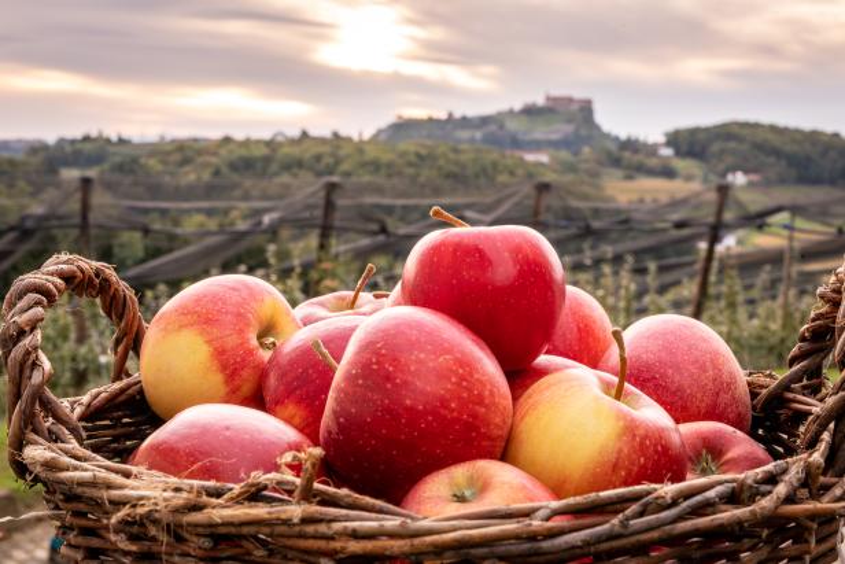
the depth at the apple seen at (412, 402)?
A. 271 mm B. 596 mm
B. 596 mm

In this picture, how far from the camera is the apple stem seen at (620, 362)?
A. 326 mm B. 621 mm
B. 621 mm

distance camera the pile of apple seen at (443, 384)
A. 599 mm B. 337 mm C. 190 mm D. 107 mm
A. 599 mm

